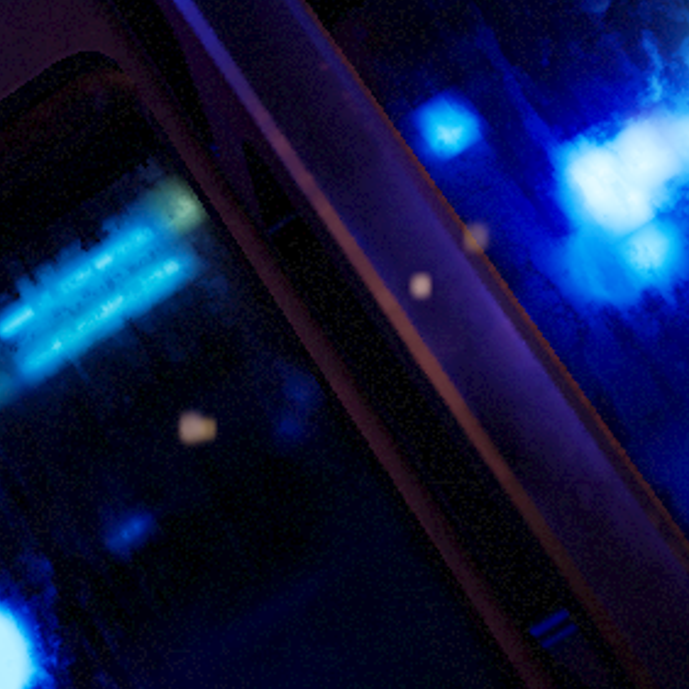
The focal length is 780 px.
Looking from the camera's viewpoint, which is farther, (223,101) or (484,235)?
(484,235)

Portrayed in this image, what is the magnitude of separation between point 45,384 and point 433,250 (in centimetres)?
77

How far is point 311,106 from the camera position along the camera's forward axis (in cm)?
46

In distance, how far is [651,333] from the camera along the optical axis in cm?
99

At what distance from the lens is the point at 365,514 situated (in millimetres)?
997

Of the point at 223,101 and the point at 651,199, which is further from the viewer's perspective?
the point at 651,199

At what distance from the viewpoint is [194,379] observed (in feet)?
3.40

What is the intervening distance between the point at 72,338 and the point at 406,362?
71cm

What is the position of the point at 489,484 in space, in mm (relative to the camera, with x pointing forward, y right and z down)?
(468, 86, 84)

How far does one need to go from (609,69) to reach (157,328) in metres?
0.68

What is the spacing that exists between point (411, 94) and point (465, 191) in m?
0.15

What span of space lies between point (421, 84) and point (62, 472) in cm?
71

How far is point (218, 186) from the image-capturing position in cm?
87

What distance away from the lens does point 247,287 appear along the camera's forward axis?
1.04 metres

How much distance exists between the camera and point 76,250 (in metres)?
1.07

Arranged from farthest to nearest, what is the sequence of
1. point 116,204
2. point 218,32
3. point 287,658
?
point 116,204 → point 287,658 → point 218,32

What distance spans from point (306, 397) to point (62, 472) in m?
0.35

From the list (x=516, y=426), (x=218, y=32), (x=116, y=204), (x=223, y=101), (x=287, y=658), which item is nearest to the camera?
(x=516, y=426)

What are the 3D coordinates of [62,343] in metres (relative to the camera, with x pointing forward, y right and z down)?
(1.06, -0.39, 0.00)

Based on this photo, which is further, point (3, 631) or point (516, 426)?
point (3, 631)

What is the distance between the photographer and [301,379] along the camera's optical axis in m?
1.02

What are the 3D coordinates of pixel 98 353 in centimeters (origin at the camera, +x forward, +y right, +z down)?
(105, -34, 1)

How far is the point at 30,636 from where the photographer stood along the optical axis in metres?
1.02
